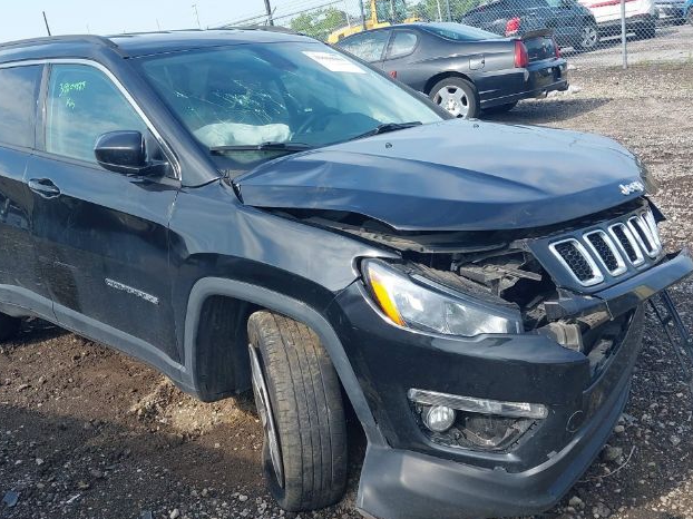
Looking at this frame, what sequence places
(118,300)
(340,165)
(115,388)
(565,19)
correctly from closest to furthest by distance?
(340,165), (118,300), (115,388), (565,19)

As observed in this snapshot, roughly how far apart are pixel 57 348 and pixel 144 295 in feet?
6.56

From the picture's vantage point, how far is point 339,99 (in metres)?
3.80

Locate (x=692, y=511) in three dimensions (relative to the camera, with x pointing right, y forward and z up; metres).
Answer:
(1.21, 2.79, -0.89)

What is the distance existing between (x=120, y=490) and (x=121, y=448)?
375 millimetres

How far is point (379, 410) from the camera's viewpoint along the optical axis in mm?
2533

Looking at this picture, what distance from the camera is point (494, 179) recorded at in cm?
268

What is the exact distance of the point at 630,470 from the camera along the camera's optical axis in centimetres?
306

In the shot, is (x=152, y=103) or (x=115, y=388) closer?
(x=152, y=103)

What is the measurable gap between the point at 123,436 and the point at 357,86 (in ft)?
6.86

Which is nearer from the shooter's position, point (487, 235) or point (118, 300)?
point (487, 235)

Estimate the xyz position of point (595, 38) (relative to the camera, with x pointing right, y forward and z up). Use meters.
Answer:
(5.53, 17.68, 4.92)

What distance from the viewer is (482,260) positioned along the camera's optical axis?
2.51 metres

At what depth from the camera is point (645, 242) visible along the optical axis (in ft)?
9.41

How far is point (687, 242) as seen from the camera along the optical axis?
17.8ft

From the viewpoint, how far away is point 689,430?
326 cm

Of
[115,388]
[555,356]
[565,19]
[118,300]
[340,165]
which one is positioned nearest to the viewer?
[555,356]

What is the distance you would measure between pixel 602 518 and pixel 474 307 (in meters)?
1.03

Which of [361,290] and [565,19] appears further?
[565,19]

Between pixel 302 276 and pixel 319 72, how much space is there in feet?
5.49

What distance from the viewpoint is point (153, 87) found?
3.38 m

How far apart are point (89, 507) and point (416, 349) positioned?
67.3 inches

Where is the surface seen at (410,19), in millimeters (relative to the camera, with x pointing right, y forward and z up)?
(1581, 19579, 5935)
